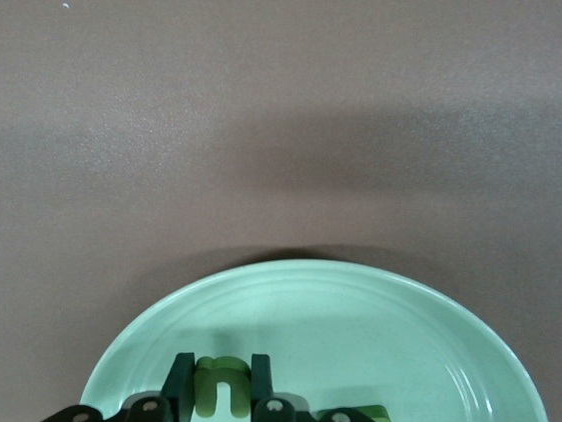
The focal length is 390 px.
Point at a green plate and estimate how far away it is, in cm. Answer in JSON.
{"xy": [352, 334], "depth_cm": 16.8}
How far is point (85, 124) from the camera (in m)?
0.160
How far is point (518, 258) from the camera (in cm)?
16.0
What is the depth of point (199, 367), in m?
0.151
